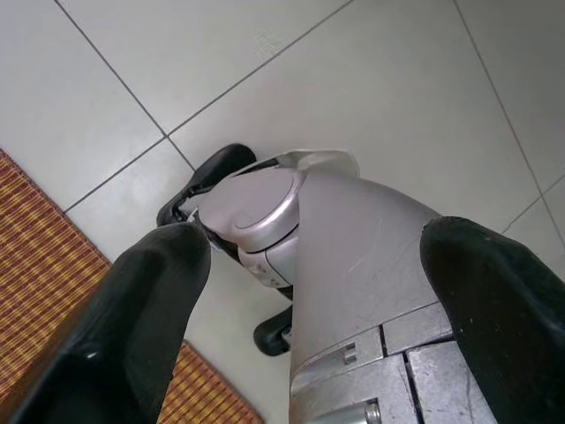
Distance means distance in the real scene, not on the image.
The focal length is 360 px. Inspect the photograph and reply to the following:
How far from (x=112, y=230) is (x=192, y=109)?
23.8 centimetres

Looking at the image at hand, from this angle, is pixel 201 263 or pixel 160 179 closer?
pixel 201 263

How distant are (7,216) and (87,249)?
0.12 meters

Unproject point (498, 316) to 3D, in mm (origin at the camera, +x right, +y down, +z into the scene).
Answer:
(42, 21, 70)

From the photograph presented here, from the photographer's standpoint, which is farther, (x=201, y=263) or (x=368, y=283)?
(x=368, y=283)

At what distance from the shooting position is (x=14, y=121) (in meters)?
0.53

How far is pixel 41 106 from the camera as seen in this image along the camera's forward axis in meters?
0.53

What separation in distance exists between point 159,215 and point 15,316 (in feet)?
0.88

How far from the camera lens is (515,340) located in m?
0.07

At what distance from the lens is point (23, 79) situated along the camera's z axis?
0.52 metres

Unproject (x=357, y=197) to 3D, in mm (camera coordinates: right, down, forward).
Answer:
(39, -7, 198)

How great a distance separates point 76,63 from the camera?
0.54m

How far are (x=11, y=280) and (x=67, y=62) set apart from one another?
0.34m

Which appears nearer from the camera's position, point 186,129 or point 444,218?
point 444,218

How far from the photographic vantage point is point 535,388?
0.200ft

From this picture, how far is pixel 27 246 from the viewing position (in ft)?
1.79

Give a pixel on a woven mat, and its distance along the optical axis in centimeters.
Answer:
[45, 248], 55.4 centimeters

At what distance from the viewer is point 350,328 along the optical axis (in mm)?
130
